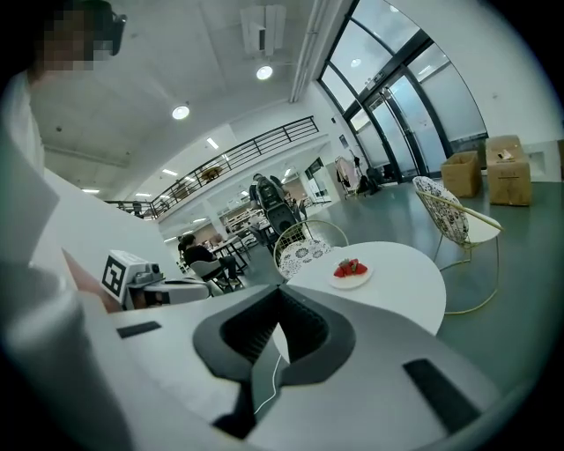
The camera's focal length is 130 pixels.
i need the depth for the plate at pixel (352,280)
0.35 meters
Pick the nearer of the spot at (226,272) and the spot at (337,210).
the spot at (226,272)
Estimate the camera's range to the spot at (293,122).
4.51 meters
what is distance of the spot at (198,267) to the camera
1.80 meters
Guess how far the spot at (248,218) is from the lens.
4.90 meters
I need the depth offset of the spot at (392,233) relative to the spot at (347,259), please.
1.24 meters
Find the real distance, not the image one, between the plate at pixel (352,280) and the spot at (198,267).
2.13 meters
